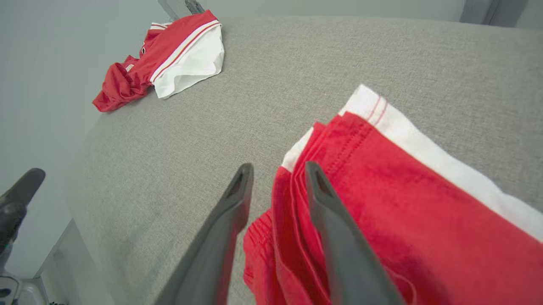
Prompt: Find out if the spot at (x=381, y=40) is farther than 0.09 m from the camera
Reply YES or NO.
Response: YES

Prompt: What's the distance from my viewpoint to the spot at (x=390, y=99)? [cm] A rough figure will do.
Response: 19 cm

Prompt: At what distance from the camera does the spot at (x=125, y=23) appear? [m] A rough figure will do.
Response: 0.73 m

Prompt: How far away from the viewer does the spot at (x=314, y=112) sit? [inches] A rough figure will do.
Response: 8 in

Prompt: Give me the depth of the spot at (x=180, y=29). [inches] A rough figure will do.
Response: 14 in

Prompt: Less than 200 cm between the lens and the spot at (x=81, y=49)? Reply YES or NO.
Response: YES

